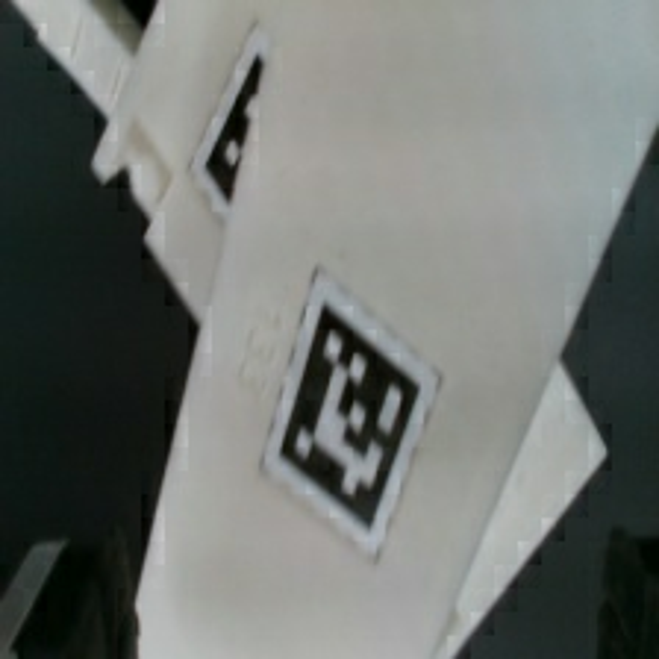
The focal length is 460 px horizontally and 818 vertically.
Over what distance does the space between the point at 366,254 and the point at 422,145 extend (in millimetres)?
14

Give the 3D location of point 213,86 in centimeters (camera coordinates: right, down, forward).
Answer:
(-2.8, -3.1, 10.8)

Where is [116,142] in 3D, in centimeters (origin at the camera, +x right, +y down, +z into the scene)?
(-5.3, -2.5, 11.3)

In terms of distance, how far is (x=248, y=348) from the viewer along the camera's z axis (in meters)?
0.086

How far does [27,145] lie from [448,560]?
25.3cm

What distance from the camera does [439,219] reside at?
0.080 metres

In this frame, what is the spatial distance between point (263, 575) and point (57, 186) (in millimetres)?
216

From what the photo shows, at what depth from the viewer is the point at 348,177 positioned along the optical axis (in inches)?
3.13

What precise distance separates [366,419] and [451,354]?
17mm

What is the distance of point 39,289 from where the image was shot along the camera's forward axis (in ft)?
0.863

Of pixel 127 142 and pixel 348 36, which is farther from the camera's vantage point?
pixel 127 142

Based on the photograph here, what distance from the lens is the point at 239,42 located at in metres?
0.106

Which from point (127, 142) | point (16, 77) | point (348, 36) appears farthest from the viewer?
point (16, 77)

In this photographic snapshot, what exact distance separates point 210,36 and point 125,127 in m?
0.025

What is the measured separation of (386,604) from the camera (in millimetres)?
94

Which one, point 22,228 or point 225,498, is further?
point 22,228

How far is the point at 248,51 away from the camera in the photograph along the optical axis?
10.6cm

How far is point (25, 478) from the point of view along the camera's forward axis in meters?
0.282

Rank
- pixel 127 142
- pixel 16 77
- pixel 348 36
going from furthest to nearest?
1. pixel 16 77
2. pixel 127 142
3. pixel 348 36

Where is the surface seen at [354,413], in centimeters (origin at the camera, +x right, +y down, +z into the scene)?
(0.4, 0.9, 8.7)

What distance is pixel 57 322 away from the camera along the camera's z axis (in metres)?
0.266

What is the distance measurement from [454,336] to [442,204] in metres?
0.014
